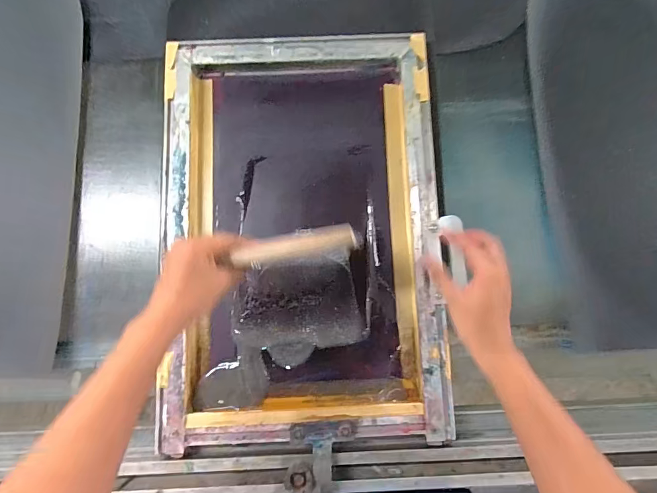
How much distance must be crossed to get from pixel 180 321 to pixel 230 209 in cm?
23.9

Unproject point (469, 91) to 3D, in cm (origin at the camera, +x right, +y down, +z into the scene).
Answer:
(26.5, -28.9, 71.8)

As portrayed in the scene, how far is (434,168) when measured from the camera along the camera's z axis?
0.564 meters

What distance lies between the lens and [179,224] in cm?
58.1

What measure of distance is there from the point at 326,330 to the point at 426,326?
0.141 m

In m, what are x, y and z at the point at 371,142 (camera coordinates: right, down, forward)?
(0.069, -0.162, 0.610)

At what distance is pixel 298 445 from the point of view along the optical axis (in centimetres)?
52.6

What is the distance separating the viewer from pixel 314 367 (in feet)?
1.850

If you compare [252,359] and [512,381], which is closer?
[512,381]

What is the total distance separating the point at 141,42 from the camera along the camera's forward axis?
2.050ft

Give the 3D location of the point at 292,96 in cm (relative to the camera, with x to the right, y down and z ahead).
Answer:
(-5.3, -23.1, 61.3)

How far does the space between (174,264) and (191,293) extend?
1.36 inches

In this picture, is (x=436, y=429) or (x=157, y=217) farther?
(x=157, y=217)

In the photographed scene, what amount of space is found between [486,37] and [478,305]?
19.58 inches

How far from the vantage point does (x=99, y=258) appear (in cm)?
60.3

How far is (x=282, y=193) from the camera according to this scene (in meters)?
0.608

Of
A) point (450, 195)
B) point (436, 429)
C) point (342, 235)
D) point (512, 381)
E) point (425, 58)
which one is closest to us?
point (512, 381)

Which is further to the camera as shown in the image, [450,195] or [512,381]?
[450,195]

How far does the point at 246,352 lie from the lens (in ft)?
1.868

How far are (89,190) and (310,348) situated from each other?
0.406 m

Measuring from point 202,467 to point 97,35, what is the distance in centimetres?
65.2

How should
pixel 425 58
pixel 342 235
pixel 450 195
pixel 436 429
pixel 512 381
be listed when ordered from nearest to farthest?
1. pixel 512 381
2. pixel 342 235
3. pixel 436 429
4. pixel 425 58
5. pixel 450 195

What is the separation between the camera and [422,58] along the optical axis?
0.584 m
